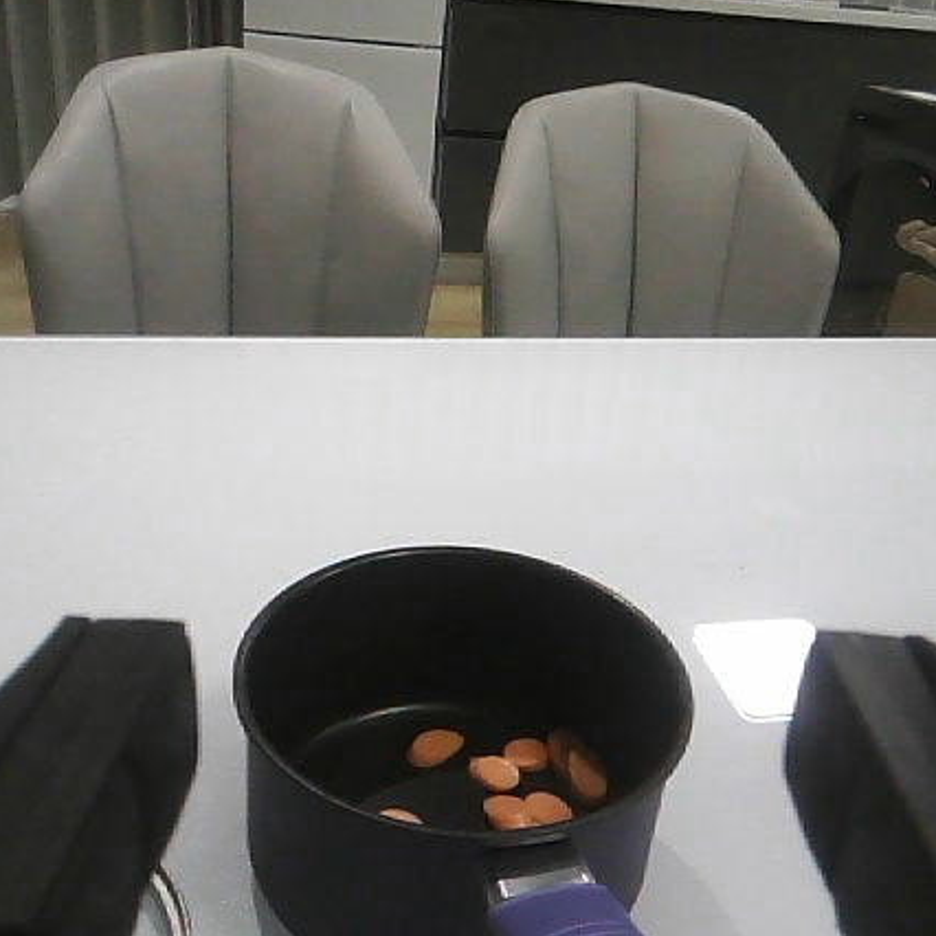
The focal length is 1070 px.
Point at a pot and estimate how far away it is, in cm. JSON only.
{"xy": [398, 644], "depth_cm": 48.8}
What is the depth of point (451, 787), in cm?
46.3
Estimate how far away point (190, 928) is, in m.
0.385
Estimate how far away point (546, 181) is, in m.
1.337
